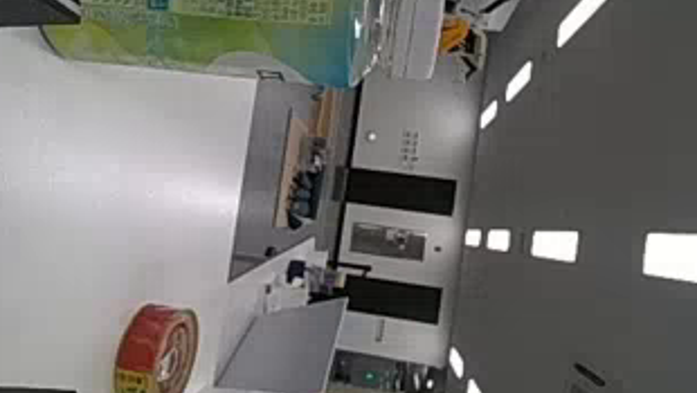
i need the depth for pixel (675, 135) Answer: 334 centimetres
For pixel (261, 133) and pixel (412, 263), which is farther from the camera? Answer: pixel (412, 263)
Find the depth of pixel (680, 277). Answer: 293 centimetres
